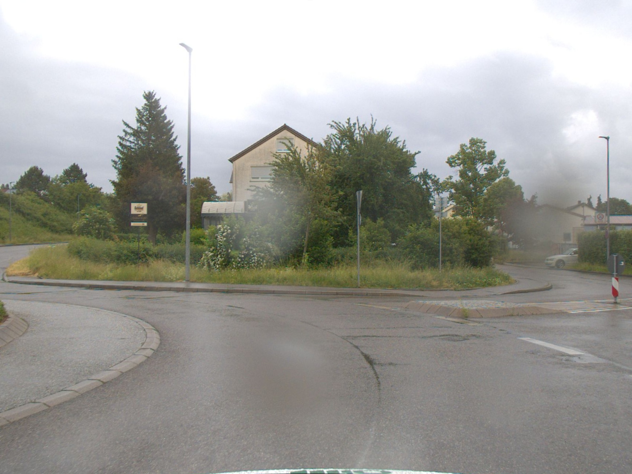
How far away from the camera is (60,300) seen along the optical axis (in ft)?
50.3

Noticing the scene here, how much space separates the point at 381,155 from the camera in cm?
3503

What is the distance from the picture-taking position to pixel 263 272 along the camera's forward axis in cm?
2297

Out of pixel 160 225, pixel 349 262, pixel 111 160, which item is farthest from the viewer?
pixel 111 160

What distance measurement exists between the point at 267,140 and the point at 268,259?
38126mm

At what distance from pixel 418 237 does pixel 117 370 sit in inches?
915

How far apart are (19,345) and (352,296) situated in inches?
449

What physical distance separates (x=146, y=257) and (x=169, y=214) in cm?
2658

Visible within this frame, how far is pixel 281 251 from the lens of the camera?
99.9ft

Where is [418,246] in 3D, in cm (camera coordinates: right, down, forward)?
(458, 40, 2843)

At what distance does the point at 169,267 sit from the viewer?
77.7 ft

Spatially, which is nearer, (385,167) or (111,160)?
(385,167)

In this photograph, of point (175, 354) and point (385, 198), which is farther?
point (385, 198)

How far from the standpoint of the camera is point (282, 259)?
27806 mm

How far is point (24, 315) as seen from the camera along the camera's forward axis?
11229 mm

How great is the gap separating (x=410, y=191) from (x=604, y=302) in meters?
19.0

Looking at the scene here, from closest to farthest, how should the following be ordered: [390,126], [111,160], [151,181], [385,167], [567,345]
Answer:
[567,345] → [385,167] → [390,126] → [151,181] → [111,160]

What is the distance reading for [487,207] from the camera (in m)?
70.3

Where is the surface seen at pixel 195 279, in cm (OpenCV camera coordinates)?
(-425, 145, 2254)

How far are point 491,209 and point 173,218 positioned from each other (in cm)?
3571

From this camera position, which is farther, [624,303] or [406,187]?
[406,187]

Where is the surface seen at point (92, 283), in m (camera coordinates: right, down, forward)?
(-7.92, 1.56, 22.52)

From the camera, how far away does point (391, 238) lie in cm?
3327
